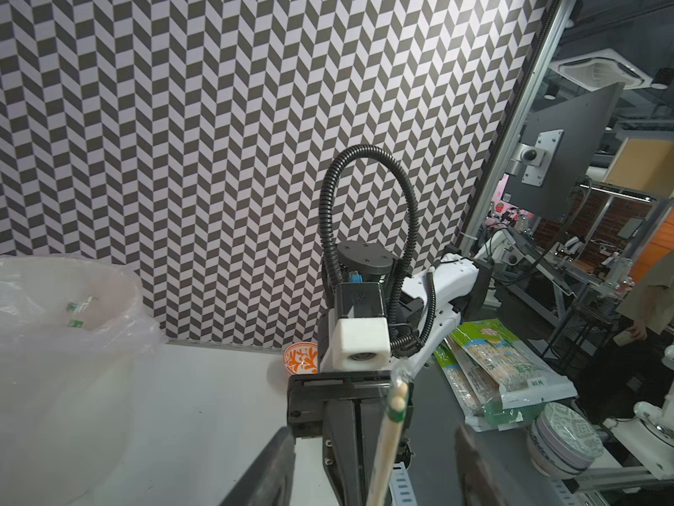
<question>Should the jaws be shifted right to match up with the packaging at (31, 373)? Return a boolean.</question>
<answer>False</answer>
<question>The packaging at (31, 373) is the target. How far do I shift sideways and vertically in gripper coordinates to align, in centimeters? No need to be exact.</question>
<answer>It's 28 centimeters left and 9 centimeters down in the gripper's frame.</answer>
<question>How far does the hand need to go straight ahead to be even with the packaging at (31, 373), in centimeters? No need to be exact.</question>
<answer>Looks like 12 centimeters.</answer>
